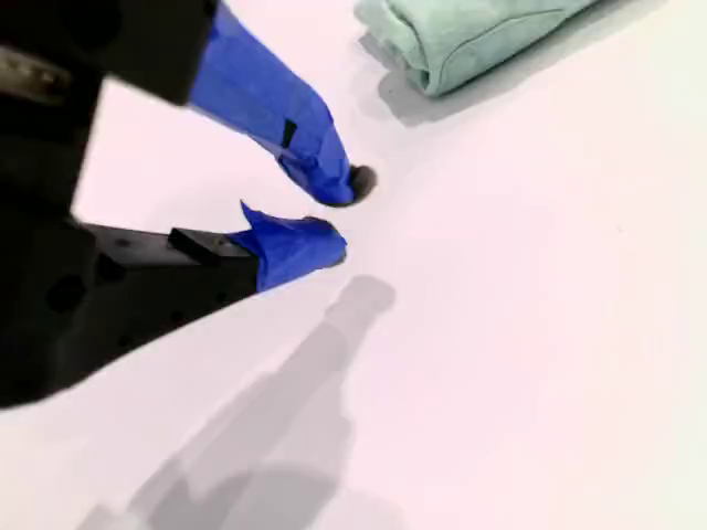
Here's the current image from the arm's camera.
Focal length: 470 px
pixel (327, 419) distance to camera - 13 cm
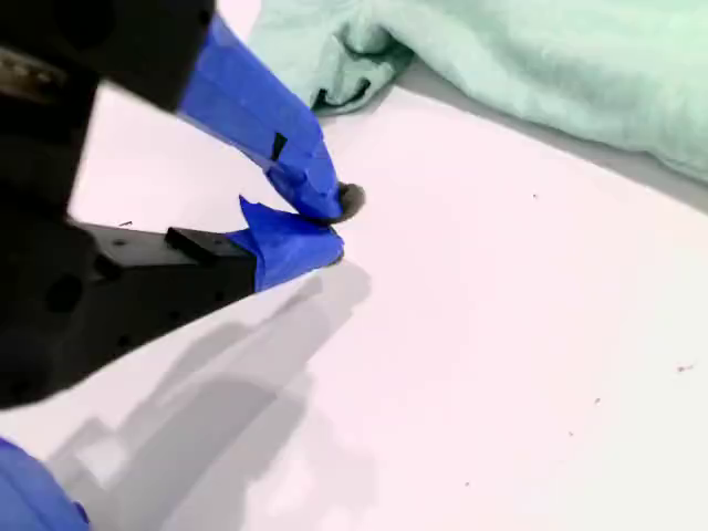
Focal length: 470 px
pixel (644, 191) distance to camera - 16 cm
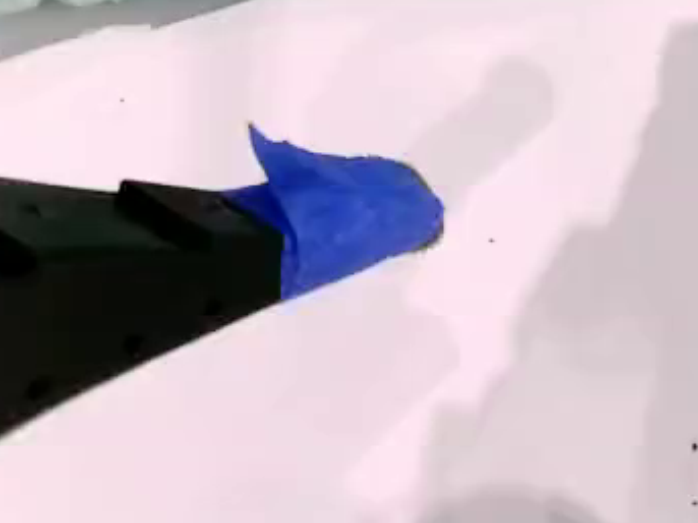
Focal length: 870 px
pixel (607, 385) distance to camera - 15 cm
